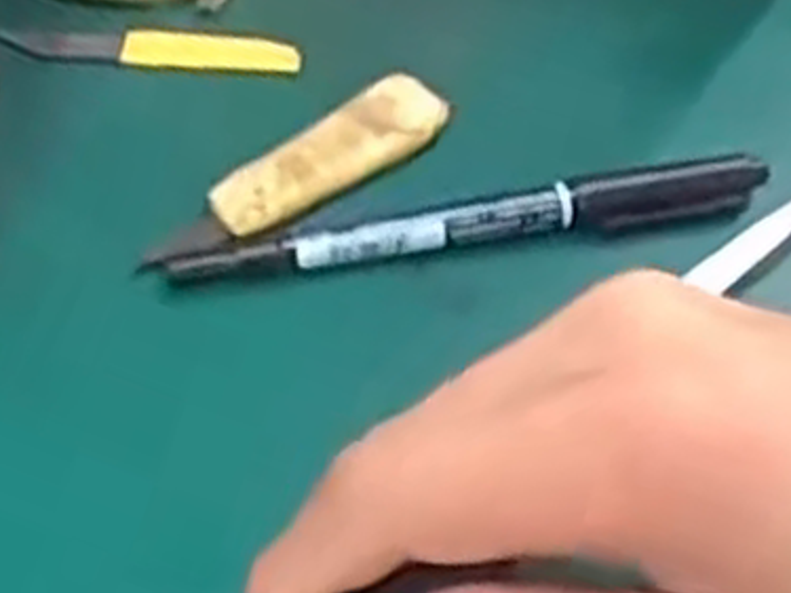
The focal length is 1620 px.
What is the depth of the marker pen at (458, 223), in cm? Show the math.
Edges: (161, 273), (767, 181)
Actual size across the view ≈ 13.9 cm
Apparent size = √((767 - 161)² + (273 - 181)²) = 613 px
Depth = focal length × actual size / apparent size = 1620 × 13.9 / 613 = 36.7 cm
